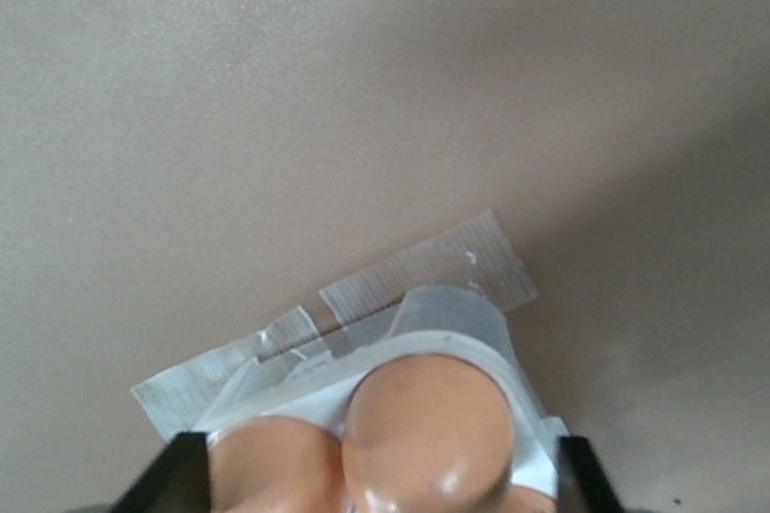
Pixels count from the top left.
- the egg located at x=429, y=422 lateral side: Right.
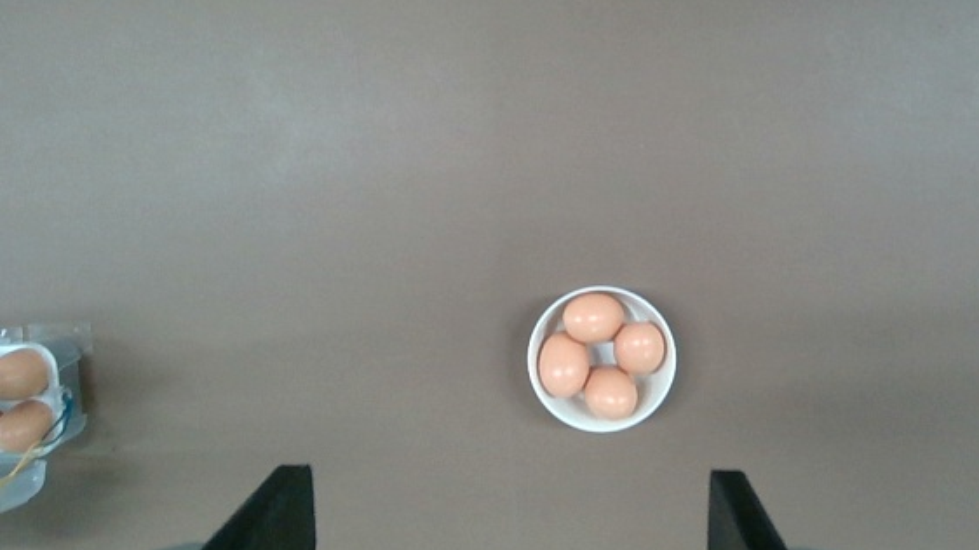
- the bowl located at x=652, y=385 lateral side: Right.
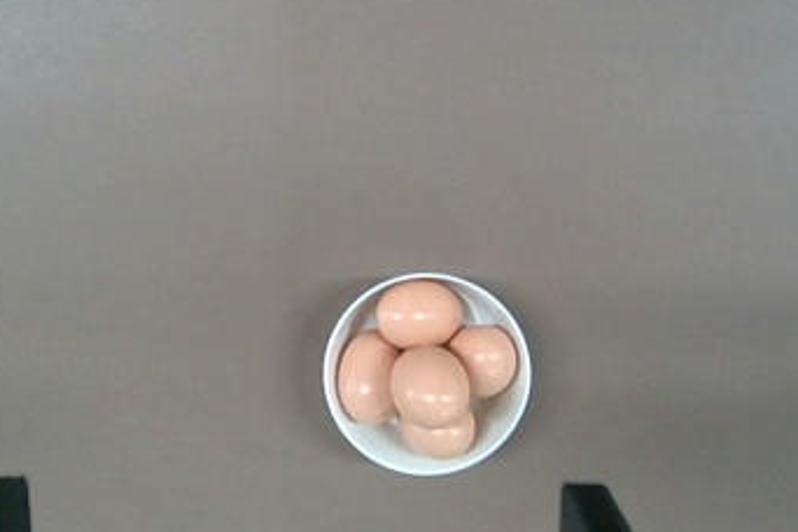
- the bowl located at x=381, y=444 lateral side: Right.
